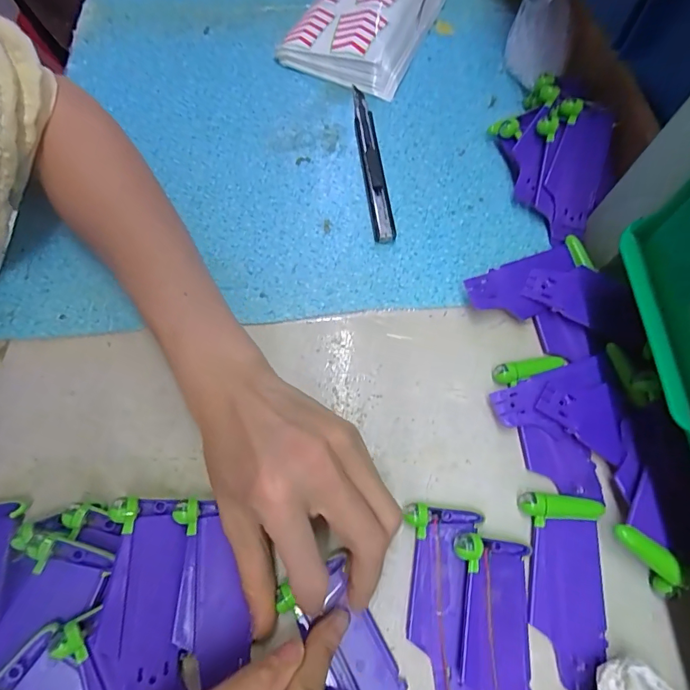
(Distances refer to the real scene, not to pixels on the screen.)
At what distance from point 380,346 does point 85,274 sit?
206mm

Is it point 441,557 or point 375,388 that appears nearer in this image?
point 441,557

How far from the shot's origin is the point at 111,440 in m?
0.258

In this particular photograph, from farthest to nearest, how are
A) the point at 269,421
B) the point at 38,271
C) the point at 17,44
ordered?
the point at 38,271
the point at 17,44
the point at 269,421

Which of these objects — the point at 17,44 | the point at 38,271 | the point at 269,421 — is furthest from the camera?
the point at 38,271

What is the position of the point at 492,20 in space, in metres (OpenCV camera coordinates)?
(0.138, -0.303, 0.390)

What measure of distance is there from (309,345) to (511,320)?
0.446 ft

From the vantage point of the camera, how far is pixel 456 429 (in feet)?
0.852

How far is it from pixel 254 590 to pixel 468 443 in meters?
0.142

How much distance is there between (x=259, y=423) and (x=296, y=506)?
0.045 metres

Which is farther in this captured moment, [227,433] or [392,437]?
[392,437]

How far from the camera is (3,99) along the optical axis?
0.767 ft

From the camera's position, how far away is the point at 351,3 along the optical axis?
0.353 metres

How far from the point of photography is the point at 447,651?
216 mm

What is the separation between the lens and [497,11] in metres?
0.393

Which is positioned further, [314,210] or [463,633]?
[314,210]

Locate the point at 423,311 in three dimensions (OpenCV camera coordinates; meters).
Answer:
(0.053, -0.023, 0.286)

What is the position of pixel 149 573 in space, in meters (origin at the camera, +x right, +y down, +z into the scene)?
(-0.099, 0.116, 0.221)

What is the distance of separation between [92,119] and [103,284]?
0.108 m

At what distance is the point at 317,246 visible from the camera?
0.304 meters

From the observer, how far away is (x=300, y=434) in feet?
0.658

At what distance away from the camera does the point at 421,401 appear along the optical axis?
265 mm

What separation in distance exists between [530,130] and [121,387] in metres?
0.333
